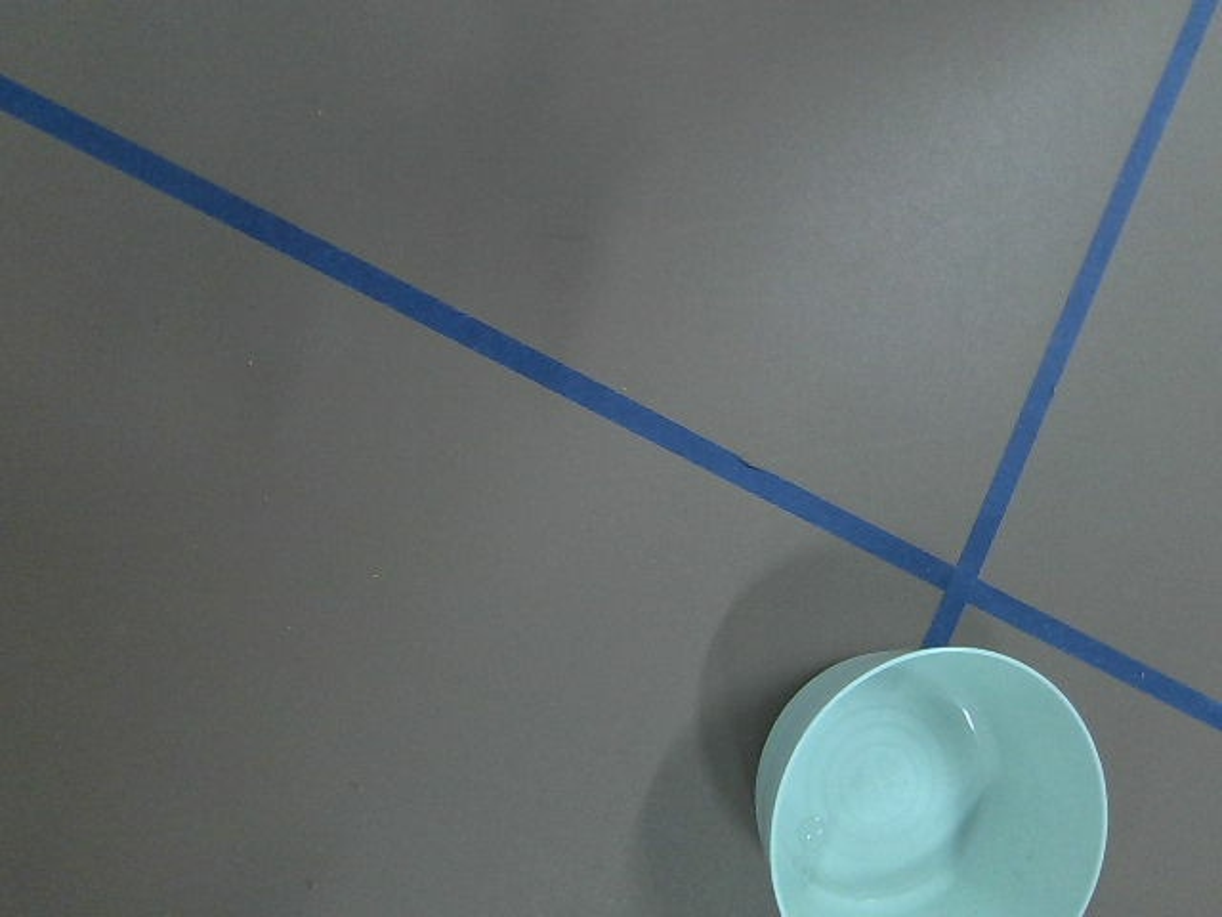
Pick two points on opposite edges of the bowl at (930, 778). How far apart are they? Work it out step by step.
True span ≈ 11.6 cm
Edges: (757, 782), (1104, 782)
Span in the image = 1104 - 757 = 347 px
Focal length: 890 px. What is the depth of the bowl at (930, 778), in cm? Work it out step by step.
Distance = focal length · true span / span in the image = 890 · 11.6 / 347 = 29.8 cm
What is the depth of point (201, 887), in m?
0.287
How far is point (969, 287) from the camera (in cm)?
33.1
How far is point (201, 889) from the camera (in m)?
0.287
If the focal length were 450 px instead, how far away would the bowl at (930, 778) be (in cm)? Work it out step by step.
Distance = focal length · true span / span in the image = 450 · 11.6 / 347 = 15.0 cm
